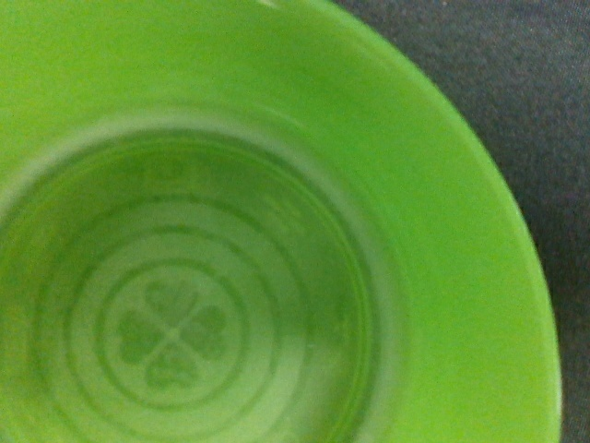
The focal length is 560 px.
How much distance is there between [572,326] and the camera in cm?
11.6

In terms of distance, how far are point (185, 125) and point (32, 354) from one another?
2.24 inches

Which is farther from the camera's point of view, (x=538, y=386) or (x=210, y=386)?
(x=210, y=386)

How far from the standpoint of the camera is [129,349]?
11.6 centimetres

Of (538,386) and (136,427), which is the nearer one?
(538,386)

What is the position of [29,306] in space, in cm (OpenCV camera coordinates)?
(-5.5, 1.7, 11.7)

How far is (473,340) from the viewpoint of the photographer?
8.7cm

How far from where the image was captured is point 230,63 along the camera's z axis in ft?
0.313

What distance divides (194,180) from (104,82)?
0.025 m

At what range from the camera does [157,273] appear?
0.381 feet

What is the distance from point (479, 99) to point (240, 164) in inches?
2.02

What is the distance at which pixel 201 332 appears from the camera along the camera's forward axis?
11.6 centimetres

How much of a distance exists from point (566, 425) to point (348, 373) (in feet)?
0.150

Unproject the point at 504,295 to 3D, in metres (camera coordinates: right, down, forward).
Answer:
(0.028, 0.010, 0.077)

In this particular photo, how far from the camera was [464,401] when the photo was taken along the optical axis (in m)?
0.090

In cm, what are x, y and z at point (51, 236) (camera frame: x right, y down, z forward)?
(-5.1, 0.3, 11.7)

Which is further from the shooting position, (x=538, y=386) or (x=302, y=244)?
(x=302, y=244)

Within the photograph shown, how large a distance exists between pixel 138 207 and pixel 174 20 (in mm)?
42

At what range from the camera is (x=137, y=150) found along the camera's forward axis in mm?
116

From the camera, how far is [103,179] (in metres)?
0.116

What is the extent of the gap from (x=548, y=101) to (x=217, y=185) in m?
0.070
